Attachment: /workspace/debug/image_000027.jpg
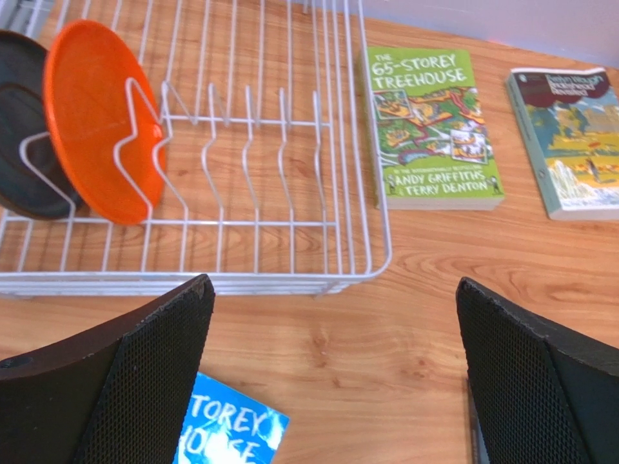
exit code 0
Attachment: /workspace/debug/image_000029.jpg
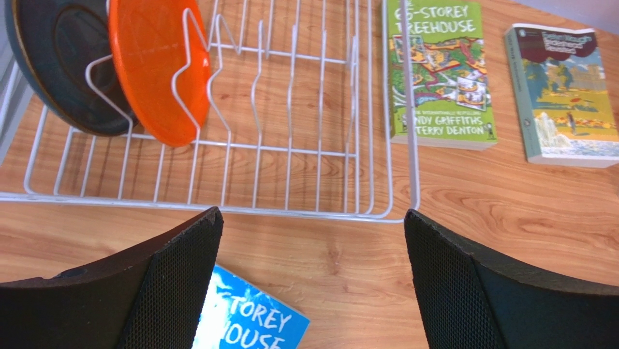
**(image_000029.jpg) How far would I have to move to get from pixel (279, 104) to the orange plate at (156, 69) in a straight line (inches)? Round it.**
6 inches.

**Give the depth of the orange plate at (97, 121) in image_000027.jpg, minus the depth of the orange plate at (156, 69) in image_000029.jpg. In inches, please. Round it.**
3 inches.

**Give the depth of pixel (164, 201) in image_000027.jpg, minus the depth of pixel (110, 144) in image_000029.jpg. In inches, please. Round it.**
3 inches.

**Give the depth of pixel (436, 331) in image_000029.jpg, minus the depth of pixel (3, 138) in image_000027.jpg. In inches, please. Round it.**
-8 inches.

